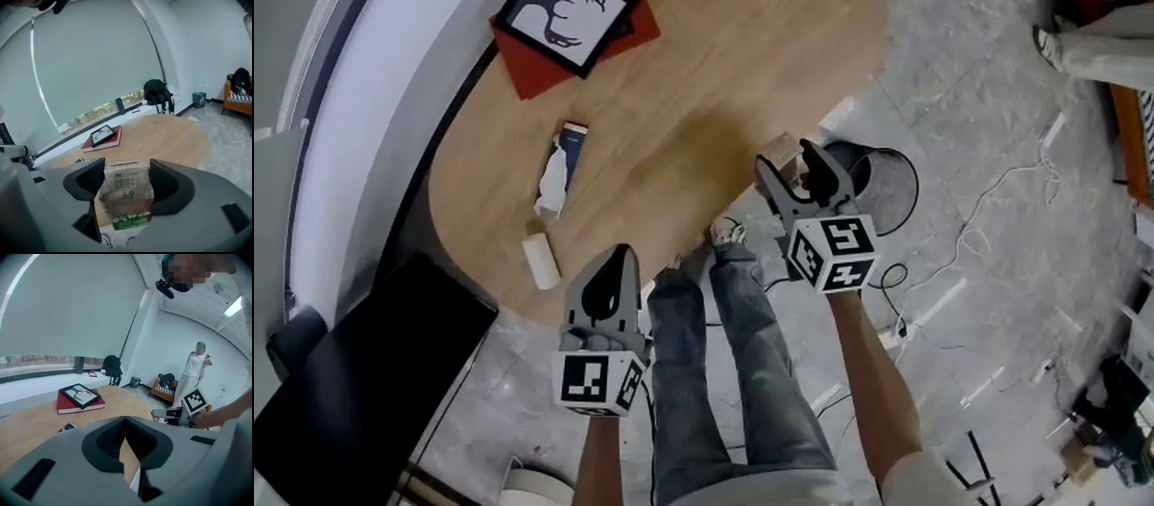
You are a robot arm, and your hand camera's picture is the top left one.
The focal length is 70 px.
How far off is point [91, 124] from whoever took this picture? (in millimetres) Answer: Around 938 millimetres
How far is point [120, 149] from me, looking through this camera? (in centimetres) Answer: Around 34.7 centimetres
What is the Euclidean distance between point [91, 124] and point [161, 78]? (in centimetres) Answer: Around 128.9 centimetres
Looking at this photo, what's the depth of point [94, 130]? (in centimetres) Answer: Around 85.5 centimetres
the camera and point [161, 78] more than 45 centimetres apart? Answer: Yes
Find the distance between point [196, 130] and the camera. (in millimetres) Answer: Around 259 millimetres
